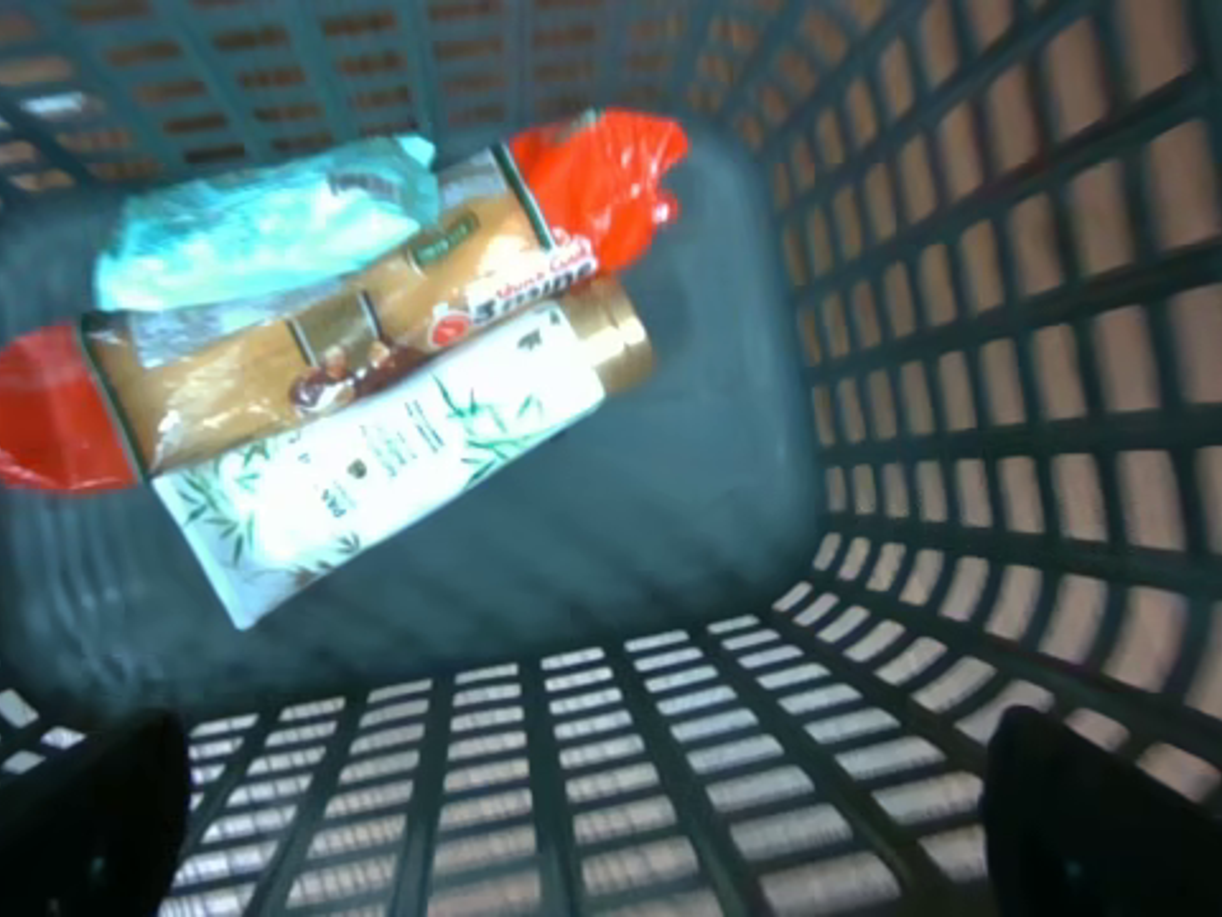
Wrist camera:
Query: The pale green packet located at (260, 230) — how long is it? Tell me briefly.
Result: The overall length of the pale green packet located at (260, 230) works out to 5.2 in.
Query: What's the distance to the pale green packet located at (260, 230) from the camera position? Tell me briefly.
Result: The distance between the lens and the pale green packet located at (260, 230) is 12.3 in.
